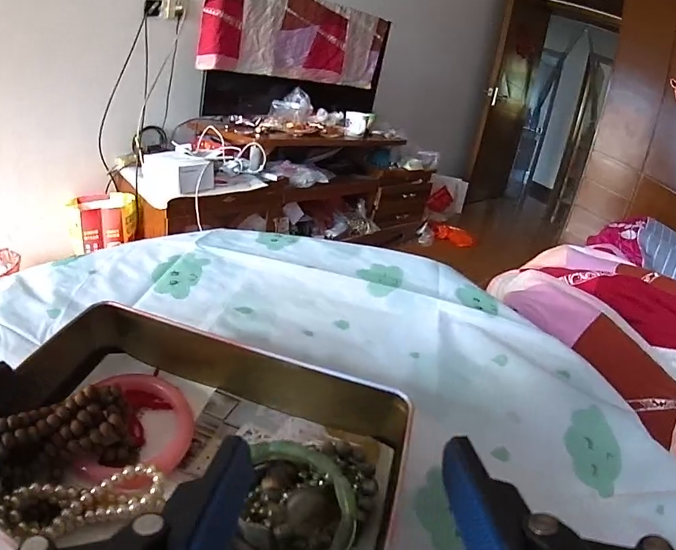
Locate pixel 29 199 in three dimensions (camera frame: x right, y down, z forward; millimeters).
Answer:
(-1076, -315, 1131)

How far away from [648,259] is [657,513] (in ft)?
3.497

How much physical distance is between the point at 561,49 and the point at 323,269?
4393 millimetres

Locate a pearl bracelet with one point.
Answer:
(81, 502)

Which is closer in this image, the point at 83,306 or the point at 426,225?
the point at 83,306

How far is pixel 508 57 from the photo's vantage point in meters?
2.710

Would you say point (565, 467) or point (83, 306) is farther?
point (83, 306)

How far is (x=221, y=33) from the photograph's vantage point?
3.940 feet

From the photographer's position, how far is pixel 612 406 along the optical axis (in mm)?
248

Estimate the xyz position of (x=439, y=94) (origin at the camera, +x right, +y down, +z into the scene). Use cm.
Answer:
(64.2, -119.3, 243.7)

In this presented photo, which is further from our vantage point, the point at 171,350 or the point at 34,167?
the point at 34,167

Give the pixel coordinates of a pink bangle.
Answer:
(179, 409)

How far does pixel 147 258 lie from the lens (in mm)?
350

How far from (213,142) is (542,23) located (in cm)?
322.3

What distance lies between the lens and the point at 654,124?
6.618 ft

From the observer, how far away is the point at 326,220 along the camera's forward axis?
171.7cm

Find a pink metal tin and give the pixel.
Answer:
[248,344]

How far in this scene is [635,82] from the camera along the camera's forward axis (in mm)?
2035

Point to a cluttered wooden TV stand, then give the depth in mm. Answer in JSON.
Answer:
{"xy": [284, 191], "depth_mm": 1403}

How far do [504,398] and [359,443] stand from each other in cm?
11.6

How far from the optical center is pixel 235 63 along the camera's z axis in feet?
4.309
